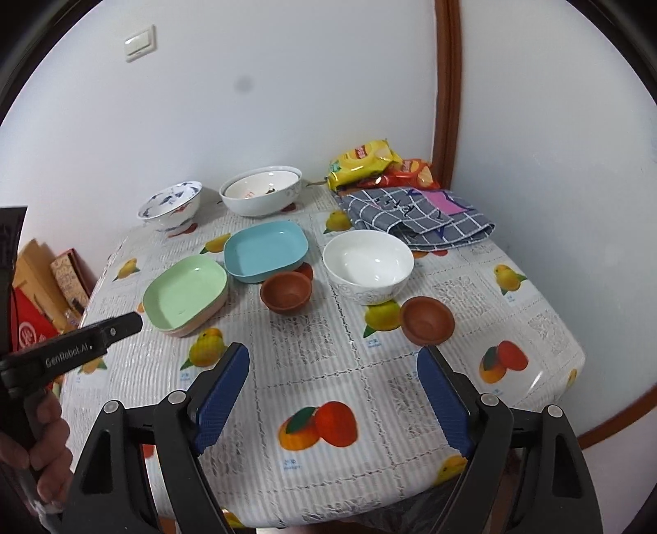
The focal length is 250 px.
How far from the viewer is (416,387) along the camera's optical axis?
0.847 feet

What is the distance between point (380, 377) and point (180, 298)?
322 mm

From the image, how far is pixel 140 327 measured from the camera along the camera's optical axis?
165mm

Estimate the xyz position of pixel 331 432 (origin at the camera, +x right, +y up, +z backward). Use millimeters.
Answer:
(-2, -156, -227)

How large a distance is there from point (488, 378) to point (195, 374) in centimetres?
36.5

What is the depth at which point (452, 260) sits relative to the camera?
40.8cm

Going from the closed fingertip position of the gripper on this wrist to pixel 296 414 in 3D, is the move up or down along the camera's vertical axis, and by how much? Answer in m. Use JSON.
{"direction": "down", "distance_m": 0.106}

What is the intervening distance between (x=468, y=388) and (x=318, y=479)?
0.20 metres

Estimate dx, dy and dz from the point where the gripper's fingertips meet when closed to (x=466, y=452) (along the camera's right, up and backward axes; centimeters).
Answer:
(4.0, -1.6, 7.3)

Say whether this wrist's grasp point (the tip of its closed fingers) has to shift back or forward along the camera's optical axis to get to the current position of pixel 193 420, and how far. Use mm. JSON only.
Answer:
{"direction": "back", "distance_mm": 67}

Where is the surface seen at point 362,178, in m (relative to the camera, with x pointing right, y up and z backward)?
(0.071, 0.246, -0.579)

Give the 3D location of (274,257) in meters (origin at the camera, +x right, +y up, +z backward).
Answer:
(-0.100, 0.039, -0.421)

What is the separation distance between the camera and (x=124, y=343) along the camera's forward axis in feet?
0.97

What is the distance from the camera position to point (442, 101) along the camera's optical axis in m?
0.54

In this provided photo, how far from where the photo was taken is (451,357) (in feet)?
0.92

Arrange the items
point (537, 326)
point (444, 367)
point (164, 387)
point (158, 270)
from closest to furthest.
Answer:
point (444, 367) < point (164, 387) < point (537, 326) < point (158, 270)

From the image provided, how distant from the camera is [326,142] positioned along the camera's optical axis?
604 millimetres

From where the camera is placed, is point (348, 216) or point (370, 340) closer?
point (370, 340)

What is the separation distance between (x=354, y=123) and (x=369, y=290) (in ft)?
1.70

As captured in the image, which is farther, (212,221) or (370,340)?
(212,221)

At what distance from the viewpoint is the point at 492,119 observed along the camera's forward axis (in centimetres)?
44.4

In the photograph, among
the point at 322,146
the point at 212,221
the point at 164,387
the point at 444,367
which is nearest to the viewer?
the point at 444,367

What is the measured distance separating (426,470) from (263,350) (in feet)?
0.77

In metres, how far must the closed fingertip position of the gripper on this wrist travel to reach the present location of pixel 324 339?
0.18

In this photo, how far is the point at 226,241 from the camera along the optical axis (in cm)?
46.0

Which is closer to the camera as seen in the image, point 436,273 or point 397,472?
point 397,472

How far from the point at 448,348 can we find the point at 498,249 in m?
0.27
